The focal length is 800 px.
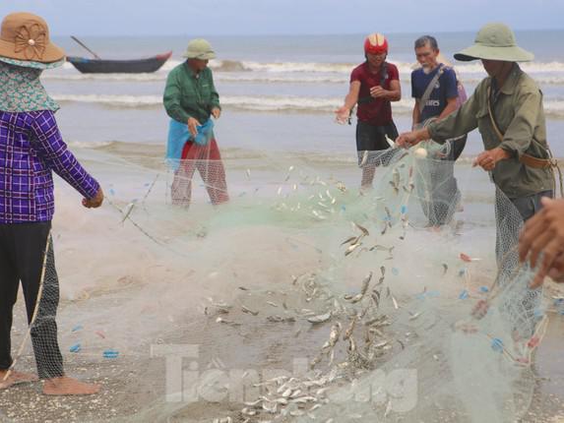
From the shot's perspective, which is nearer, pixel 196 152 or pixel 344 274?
pixel 344 274

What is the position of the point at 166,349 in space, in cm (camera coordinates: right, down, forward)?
(-58, 70, 407)

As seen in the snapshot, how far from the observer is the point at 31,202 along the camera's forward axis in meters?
3.47

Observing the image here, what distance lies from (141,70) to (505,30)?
27348mm

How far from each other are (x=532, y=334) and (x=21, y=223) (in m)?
2.29

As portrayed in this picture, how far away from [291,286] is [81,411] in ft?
4.80

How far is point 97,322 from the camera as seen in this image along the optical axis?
4.45 m

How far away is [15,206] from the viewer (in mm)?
3455

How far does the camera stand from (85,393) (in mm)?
3708

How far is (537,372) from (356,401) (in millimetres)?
1132

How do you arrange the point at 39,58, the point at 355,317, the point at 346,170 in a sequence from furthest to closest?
the point at 346,170, the point at 355,317, the point at 39,58

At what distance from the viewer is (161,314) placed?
14.6 feet

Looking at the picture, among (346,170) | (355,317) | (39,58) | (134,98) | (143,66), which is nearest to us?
(39,58)

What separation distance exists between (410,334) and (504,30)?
1.56 metres

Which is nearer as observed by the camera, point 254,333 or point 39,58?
point 39,58

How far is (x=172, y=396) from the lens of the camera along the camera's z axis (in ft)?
11.2

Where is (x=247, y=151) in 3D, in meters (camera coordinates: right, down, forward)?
(-0.27, -0.47, 6.22)

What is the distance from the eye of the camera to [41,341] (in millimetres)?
3705

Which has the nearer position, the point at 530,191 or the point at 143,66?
the point at 530,191

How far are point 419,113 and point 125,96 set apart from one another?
1443cm

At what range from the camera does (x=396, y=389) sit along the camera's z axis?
328 centimetres

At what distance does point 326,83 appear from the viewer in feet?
75.1

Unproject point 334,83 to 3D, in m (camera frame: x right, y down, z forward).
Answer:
(1.48, -3.65, 22.76)
